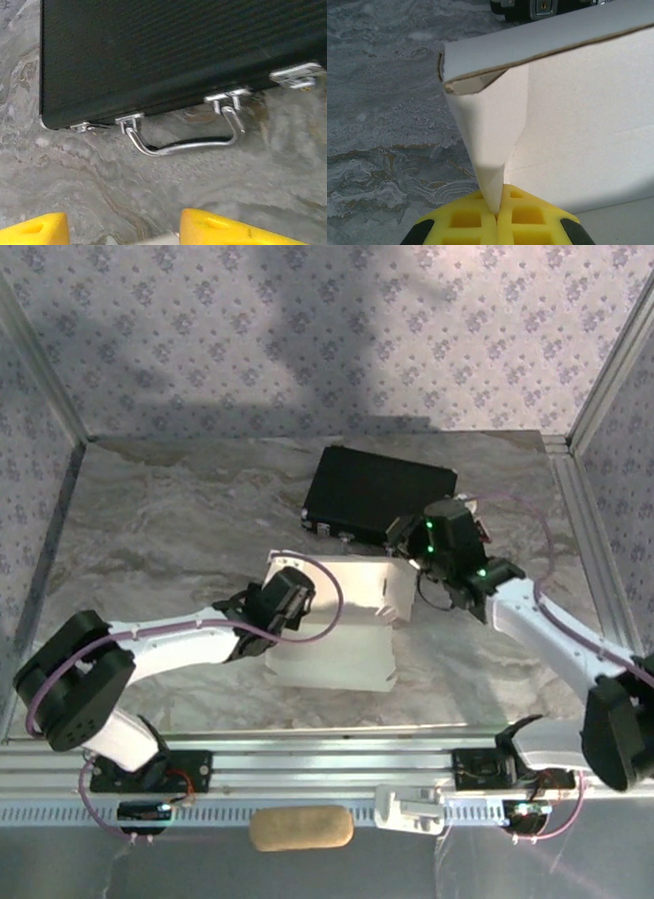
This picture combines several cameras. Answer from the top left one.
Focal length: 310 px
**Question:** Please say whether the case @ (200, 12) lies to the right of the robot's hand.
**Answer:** yep

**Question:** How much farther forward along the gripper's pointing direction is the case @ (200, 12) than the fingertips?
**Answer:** Roughly 146 millimeters ahead of the tips.

